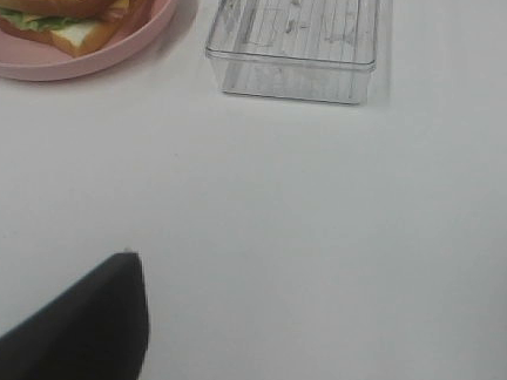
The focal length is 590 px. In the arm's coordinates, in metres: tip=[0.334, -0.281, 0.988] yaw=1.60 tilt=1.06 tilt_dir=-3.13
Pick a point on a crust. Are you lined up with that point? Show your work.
Crust: pixel (51, 6)
Spot straight below the gripper: below the image
Offset right in the image ≈ -0.200 m
Offset up in the image ≈ 0.331 m
Image right, in the arm's axes = (cos(yaw), sin(yaw)) = (cos(1.60), sin(1.60)) = (-0.029, 1.000)
Image up, in the arm's axes = (-sin(yaw), cos(yaw)) = (-1.000, -0.029)
Move = offset right × image right + offset up × image up = -0.200 × (-0.029, 1.000) + 0.331 × (-1.000, -0.029) = (-0.325, -0.210) m
Goal = tip + move = (0.334, -0.281) + (-0.325, -0.210) = (0.009, -0.491) m
Distance to move = √((-0.325)² + (-0.210)²) = 0.387 m
Lined up (within 0.02 m)? 0.387 ≥ 0.02, so no
